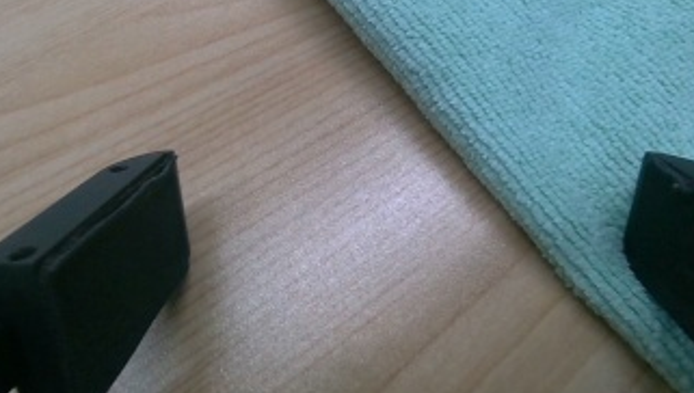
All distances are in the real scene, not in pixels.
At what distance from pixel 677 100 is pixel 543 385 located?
6.8 centimetres

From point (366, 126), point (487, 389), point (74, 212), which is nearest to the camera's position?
point (74, 212)

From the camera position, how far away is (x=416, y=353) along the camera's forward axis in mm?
90

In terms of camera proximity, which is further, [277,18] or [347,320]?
[277,18]

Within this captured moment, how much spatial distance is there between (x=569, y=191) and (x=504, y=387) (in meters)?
0.040

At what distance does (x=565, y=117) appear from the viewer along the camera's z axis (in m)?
0.096

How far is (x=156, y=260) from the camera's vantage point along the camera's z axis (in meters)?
0.077

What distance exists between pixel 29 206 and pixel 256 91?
54 mm

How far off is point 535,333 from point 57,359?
7.9 cm

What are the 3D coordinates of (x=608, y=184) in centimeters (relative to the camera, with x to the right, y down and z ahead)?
(5.2, -0.2, 9.0)

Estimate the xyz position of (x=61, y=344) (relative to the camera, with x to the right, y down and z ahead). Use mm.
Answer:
(-34, 18, 59)

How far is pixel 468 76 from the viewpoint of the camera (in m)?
0.097

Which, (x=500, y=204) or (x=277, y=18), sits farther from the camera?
(x=277, y=18)

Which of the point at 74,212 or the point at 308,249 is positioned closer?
the point at 74,212

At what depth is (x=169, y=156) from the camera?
83mm

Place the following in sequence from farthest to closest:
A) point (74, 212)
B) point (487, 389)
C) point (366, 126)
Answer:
point (366, 126) → point (487, 389) → point (74, 212)

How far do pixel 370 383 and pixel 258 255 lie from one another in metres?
0.033

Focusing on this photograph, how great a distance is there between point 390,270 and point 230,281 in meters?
0.032

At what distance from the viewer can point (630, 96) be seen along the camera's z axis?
98 mm

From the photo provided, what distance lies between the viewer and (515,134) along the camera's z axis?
93 mm

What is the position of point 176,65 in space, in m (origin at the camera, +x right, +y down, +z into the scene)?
(-0.042, -0.032, 0.116)

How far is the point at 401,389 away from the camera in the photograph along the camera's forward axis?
0.288ft

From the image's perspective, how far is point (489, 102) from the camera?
0.096 metres
